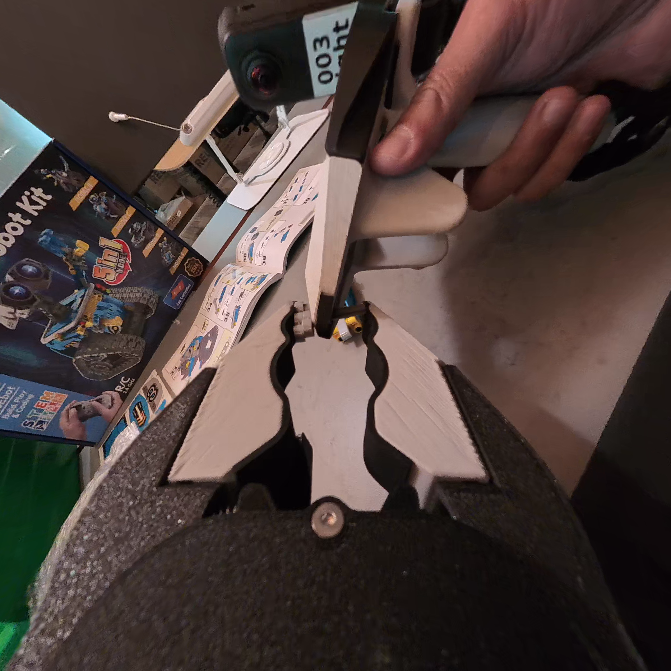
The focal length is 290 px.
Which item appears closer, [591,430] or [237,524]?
[237,524]

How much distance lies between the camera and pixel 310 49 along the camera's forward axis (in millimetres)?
155

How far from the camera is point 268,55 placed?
0.510 ft

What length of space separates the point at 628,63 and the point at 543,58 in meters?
0.034

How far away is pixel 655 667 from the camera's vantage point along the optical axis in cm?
8.1

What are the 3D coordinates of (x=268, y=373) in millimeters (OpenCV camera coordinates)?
(-21, 12, 89)

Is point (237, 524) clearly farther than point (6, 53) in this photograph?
No

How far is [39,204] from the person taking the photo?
32.2 centimetres

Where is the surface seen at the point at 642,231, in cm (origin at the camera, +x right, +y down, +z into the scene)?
(15.5, -5.2, 14.8)

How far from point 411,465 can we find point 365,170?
0.348 ft

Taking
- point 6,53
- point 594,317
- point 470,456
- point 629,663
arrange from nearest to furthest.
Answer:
1. point 629,663
2. point 470,456
3. point 594,317
4. point 6,53

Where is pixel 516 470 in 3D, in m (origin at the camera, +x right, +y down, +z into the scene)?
(0.040, 0.030, 0.065)

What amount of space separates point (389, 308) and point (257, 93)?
0.525ft

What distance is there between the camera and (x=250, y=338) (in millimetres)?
106

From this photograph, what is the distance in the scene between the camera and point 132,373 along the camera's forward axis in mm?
427

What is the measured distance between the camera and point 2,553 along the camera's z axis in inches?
9.98

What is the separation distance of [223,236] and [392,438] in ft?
1.736

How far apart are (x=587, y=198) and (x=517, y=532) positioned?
20.2 cm

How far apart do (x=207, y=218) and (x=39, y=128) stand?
3.215m

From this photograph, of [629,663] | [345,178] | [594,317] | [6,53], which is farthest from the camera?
[6,53]

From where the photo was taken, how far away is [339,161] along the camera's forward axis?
10.7 cm

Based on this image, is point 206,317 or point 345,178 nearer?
point 345,178

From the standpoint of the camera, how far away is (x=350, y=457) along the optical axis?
18.3 centimetres
